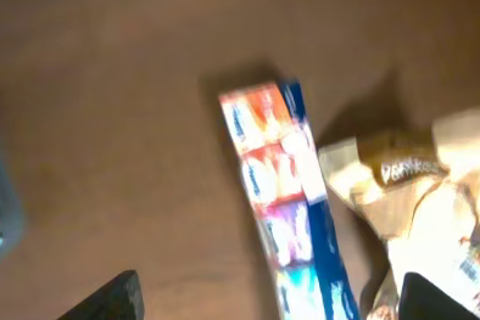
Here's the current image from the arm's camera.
The axial distance from the jaws to the multicolour pack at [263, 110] is 26.2 centimeters.
I need to move sideways to line up with the multicolour pack, and the move is 0.9 centimeters left.
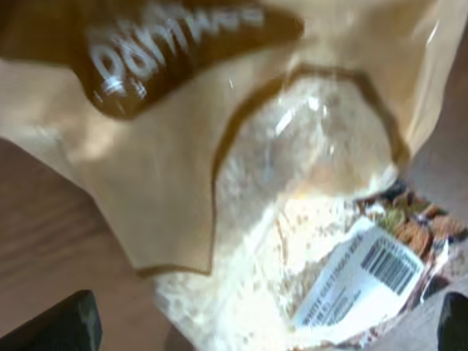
The axial distance from the jaws to the beige bag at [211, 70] is 3.4 centimeters.
I need to move sideways to line up with the beige bag, and the move is 1.5 centimeters left.
